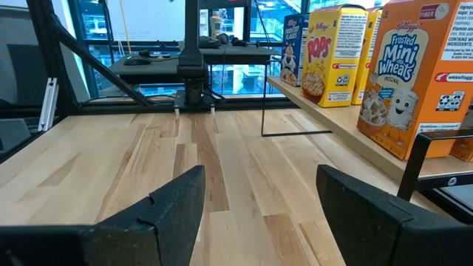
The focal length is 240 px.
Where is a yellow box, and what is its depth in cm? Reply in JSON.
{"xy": [337, 22], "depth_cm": 28.2}
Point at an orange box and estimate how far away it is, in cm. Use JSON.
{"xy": [419, 87], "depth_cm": 17.9}
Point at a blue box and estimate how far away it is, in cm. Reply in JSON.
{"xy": [296, 21], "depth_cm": 43.0}
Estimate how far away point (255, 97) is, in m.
0.843
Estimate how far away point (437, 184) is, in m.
0.182
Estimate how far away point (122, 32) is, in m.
3.061
